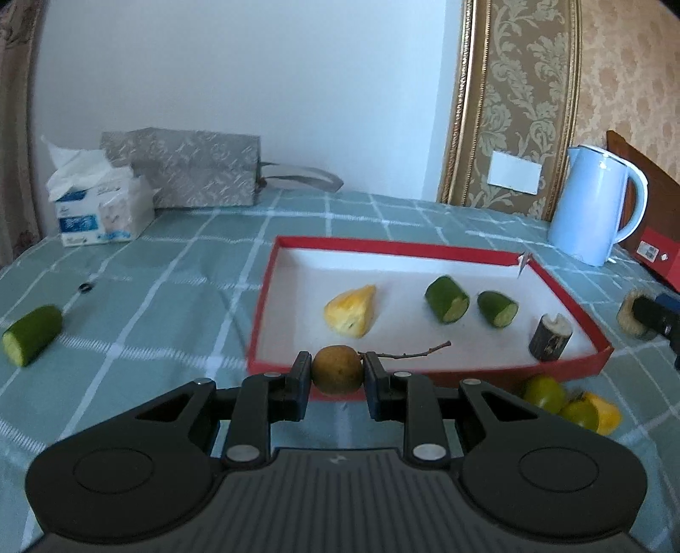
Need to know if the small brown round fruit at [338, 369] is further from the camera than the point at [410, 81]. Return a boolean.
False
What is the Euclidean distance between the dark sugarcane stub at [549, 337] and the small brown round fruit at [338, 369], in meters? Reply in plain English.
Taking depth into account, the dark sugarcane stub at [549, 337] and the small brown round fruit at [338, 369] are 0.206 meters apart.
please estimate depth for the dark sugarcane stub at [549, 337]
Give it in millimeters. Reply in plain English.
The dark sugarcane stub at [549, 337] appears at a camera distance of 225 millimeters.
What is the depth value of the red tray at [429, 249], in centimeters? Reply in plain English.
The red tray at [429, 249] sits 35.0 centimeters from the camera.
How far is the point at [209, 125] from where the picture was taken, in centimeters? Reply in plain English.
The range from the camera to the point at [209, 125] is 67.3 centimeters.
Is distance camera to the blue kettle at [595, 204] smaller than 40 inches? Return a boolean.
True
